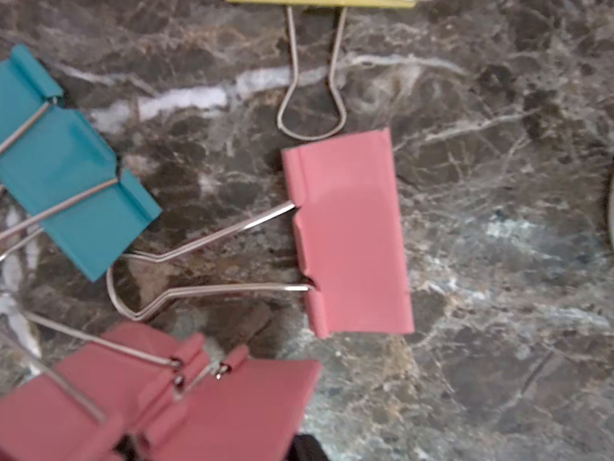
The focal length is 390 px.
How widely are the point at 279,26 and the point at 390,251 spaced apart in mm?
63

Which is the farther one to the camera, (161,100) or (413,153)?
(413,153)

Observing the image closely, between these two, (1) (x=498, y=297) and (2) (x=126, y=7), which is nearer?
(2) (x=126, y=7)

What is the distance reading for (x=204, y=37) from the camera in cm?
10.0

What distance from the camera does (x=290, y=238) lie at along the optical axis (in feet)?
0.39

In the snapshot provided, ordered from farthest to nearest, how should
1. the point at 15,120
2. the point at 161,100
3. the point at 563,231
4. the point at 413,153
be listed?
the point at 563,231
the point at 413,153
the point at 161,100
the point at 15,120

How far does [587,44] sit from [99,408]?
16.1 centimetres

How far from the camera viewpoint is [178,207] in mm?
105

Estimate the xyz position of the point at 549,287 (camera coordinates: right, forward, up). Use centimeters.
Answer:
(7.5, 14.9, -1.7)

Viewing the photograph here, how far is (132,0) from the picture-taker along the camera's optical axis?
0.09 metres

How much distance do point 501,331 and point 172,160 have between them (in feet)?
0.39

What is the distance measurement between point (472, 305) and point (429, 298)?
15mm

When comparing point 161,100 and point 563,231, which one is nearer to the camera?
point 161,100

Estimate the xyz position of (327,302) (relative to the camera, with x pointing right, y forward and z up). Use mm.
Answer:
(4, 113, -19)

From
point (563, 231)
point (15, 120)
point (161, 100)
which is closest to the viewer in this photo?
point (15, 120)

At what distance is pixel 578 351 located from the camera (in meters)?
0.16

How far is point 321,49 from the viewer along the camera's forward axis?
111mm

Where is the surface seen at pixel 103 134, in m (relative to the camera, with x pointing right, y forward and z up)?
(-0.054, 0.095, 0.024)

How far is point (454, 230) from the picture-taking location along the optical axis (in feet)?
0.44

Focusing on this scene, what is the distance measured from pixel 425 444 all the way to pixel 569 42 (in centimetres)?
12.4

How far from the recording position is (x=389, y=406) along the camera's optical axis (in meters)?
0.14

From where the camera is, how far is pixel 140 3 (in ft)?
0.31

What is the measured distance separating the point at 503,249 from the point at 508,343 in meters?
0.03
